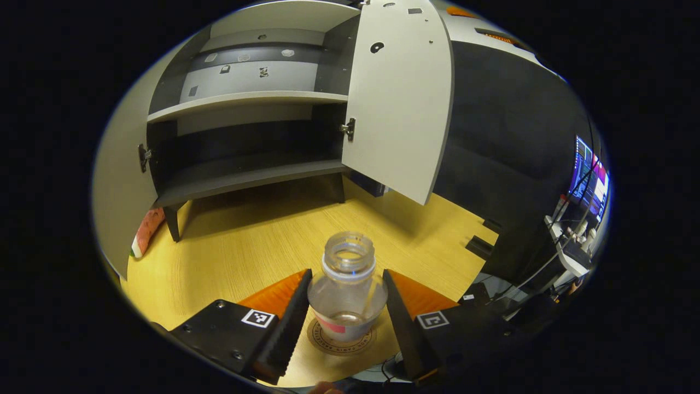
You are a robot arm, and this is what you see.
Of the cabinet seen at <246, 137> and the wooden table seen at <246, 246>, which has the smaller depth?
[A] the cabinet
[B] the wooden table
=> B
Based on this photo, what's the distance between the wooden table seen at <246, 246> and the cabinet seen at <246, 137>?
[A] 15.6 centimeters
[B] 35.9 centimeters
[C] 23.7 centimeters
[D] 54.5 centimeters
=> B
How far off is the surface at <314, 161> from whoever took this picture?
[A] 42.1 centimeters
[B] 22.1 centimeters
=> A
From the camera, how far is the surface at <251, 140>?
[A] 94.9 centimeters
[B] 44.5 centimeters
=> B
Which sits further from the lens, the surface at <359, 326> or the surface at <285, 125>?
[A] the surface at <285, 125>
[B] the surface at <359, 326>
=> A
